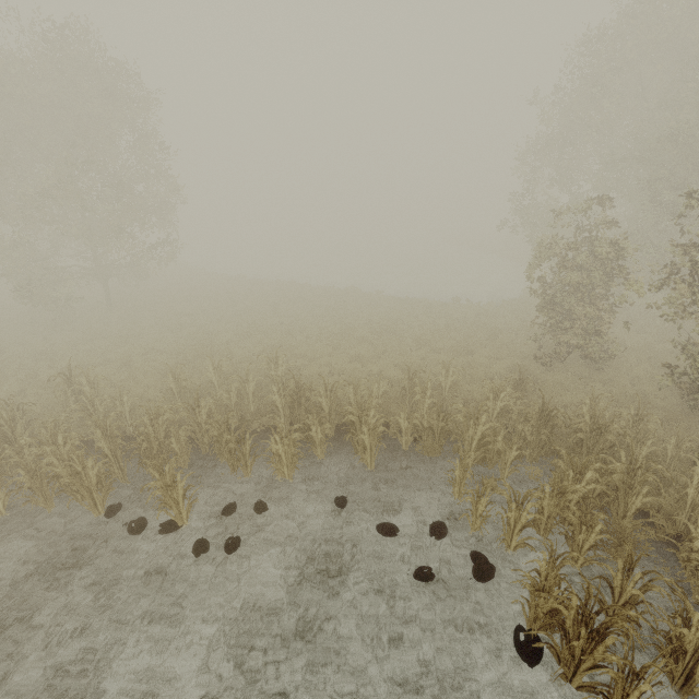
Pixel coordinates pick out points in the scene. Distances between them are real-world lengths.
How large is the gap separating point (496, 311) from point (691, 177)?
9407 mm

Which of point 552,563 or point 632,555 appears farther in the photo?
point 552,563

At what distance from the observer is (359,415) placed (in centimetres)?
851

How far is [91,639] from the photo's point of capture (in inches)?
219

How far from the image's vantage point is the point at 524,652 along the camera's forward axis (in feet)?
16.8

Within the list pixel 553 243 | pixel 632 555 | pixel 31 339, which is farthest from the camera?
pixel 31 339

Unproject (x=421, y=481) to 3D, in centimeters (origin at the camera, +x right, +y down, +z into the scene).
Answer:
(174, 319, 848)

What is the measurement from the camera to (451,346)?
14.7 metres

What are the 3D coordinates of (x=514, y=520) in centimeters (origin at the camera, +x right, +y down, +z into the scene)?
(303, 313, 640)

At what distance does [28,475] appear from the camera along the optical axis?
7.27 m

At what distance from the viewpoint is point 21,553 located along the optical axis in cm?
694

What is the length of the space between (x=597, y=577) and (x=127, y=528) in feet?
28.4

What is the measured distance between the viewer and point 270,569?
21.5ft

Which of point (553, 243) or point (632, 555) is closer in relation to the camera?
point (632, 555)

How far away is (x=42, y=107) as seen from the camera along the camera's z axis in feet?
57.8

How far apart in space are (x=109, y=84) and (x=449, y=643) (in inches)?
1015

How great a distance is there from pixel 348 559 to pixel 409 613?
1378 mm

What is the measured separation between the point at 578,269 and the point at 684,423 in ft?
17.2

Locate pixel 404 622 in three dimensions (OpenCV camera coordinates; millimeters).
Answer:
(901, 4450, 5707)

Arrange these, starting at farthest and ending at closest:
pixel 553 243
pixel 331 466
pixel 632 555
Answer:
pixel 553 243
pixel 331 466
pixel 632 555

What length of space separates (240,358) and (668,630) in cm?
1295

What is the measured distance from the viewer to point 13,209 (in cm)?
1727

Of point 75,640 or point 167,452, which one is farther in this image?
point 167,452
